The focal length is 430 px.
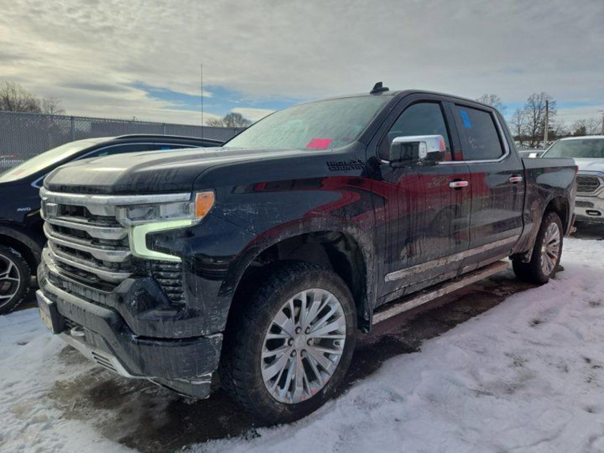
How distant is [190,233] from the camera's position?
6.56 feet

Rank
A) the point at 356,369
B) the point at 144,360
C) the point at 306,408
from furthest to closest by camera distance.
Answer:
1. the point at 356,369
2. the point at 306,408
3. the point at 144,360

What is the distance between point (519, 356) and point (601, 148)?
809 centimetres

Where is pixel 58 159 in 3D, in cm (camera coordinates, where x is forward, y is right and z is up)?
(453, -257, 70)

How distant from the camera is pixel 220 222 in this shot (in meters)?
2.06

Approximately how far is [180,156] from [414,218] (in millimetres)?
1618

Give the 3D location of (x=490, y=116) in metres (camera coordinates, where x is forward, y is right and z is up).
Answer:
(4.36, 1.91, 1.12)

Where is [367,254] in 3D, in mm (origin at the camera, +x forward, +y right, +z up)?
(2742, 420, -176)

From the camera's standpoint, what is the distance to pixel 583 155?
938 cm

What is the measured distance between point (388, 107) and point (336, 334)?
1.63 meters

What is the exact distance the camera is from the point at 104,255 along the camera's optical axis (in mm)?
2119

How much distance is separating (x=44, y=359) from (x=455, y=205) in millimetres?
3374

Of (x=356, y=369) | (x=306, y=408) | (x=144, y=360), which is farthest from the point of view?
(x=356, y=369)

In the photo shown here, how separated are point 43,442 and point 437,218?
2.85 meters

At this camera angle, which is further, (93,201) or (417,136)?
(417,136)

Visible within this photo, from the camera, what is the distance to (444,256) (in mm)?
3402

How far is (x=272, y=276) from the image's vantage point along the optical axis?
2.36 meters

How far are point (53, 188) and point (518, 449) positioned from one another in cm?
300

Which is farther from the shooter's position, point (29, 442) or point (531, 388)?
point (531, 388)

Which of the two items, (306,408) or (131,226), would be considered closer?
(131,226)

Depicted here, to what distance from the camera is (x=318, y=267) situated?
252cm

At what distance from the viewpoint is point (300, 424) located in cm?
245

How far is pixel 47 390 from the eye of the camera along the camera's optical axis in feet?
9.33
